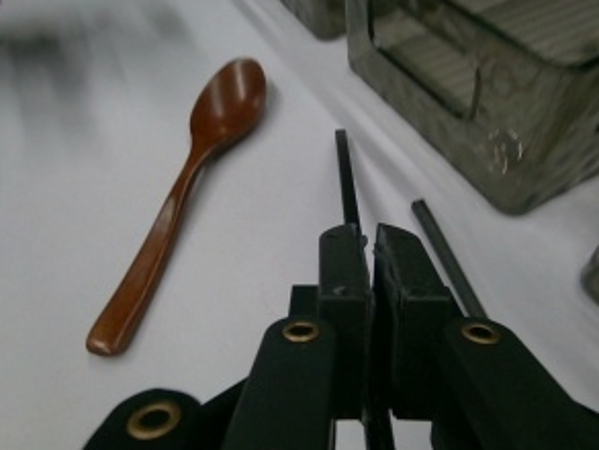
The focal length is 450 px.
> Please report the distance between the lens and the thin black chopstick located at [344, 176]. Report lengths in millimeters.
The depth is 206 millimeters.
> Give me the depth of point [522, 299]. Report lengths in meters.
That's 0.170 meters.
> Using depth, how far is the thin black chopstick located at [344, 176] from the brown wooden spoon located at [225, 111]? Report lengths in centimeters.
Close to 8.2 centimeters.
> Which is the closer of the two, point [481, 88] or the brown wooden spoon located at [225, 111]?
That would be point [481, 88].
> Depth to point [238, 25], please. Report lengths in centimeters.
33.4 centimeters.
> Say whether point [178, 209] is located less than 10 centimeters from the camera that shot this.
No.
